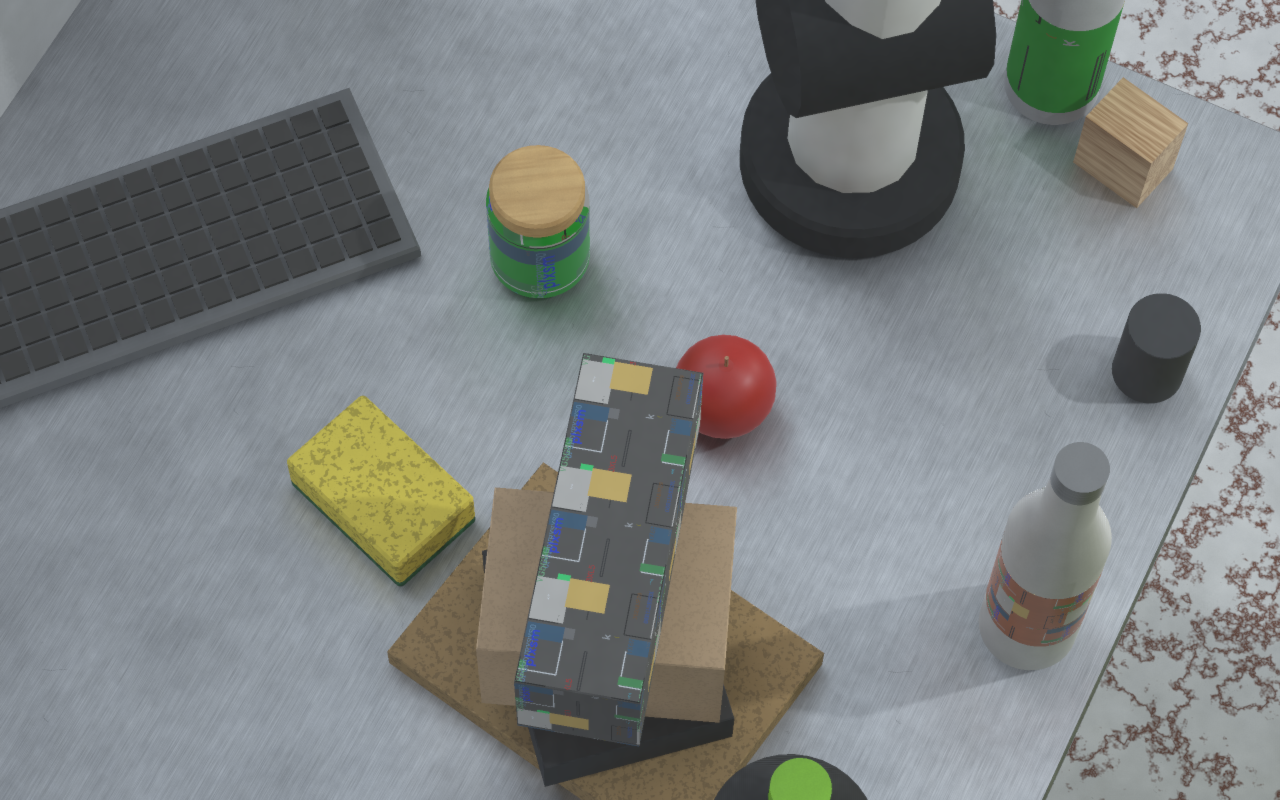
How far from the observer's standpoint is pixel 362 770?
1.789 meters

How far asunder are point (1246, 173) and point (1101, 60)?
0.129 metres

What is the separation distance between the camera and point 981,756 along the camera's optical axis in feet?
5.896

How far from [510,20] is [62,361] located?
1.248ft

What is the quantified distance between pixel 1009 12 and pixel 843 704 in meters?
1.243

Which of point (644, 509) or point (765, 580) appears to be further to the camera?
point (765, 580)

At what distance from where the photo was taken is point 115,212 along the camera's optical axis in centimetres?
193.1

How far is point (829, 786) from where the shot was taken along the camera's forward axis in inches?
57.59

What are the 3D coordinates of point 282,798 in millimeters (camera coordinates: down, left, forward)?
(235, 211, 1781)

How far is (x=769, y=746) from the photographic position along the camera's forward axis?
1798 millimetres

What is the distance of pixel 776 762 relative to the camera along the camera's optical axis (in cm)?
153.1

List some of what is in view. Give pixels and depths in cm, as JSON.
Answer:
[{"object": "box", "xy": [609, 550], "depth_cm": 162.3}, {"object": "keyboard", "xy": [192, 243], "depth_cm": 192.2}]

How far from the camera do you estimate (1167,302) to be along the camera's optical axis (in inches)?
73.15

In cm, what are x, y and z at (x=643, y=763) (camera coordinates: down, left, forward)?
(21.3, -0.2, 177.1)

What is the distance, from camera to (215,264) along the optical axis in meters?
1.916

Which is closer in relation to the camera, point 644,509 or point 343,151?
point 644,509

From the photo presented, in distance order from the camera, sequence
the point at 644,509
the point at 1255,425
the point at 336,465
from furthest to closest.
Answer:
the point at 1255,425
the point at 336,465
the point at 644,509

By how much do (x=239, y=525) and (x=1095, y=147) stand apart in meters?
0.596
